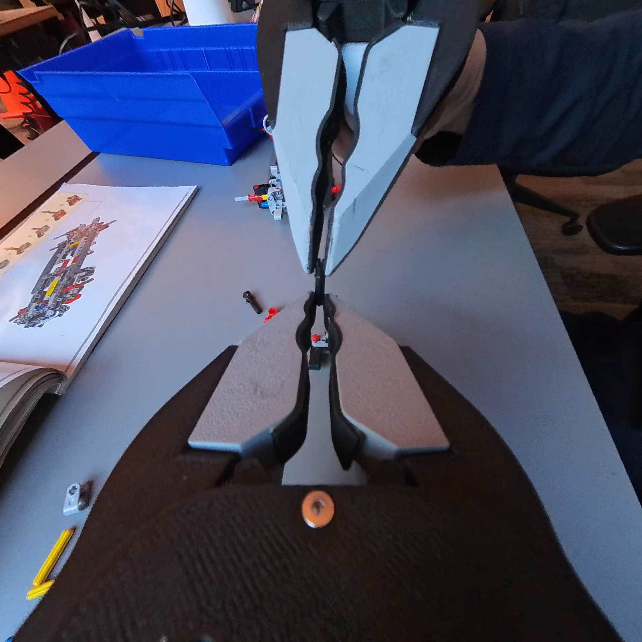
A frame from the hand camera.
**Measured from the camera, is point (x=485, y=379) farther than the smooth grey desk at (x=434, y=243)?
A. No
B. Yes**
A

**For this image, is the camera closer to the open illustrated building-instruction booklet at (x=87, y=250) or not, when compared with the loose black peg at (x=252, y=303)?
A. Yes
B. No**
B

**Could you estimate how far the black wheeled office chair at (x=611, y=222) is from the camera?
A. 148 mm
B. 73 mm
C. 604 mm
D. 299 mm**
D

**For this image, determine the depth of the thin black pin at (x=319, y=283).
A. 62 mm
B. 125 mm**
B

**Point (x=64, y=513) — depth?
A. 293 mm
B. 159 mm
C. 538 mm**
B

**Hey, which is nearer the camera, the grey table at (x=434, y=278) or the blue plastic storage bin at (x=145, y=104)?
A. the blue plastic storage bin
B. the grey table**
B

